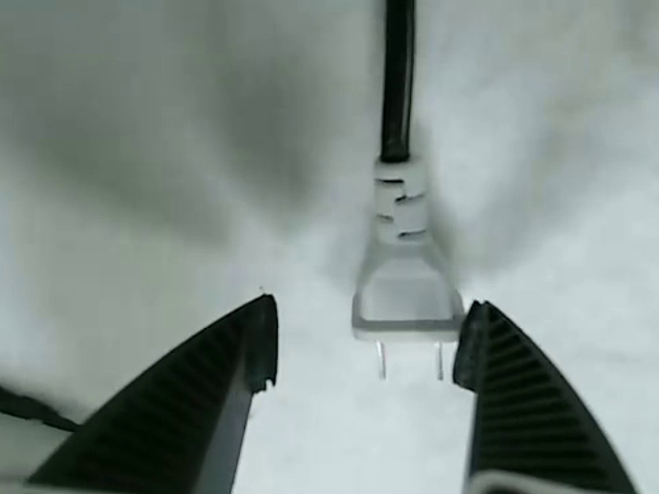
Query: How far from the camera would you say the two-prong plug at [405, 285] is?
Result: 0.129 meters or so.
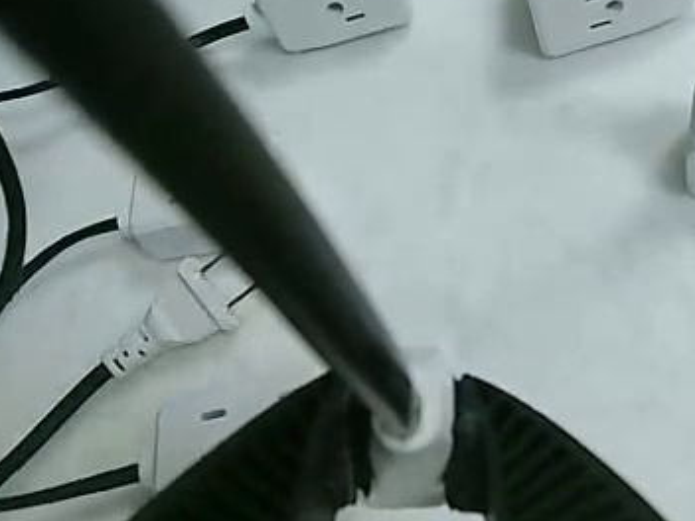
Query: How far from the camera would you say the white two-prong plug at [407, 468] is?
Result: 0.121 meters or so.
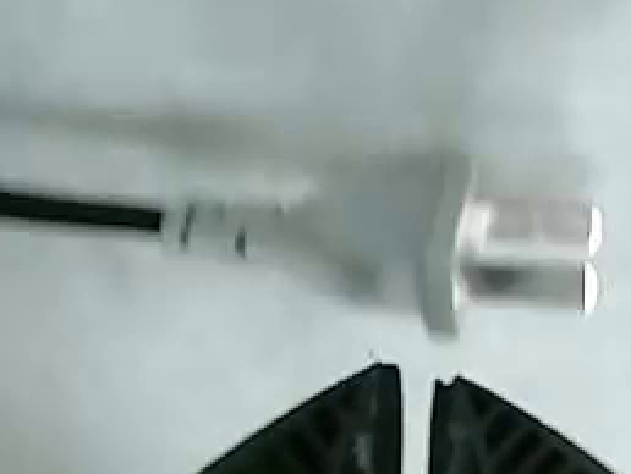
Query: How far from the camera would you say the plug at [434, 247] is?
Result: 0.149 meters or so.
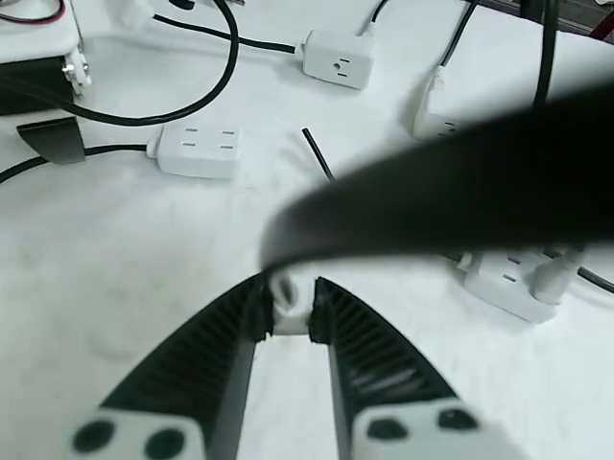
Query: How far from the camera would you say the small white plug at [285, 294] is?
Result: 0.127 meters or so.
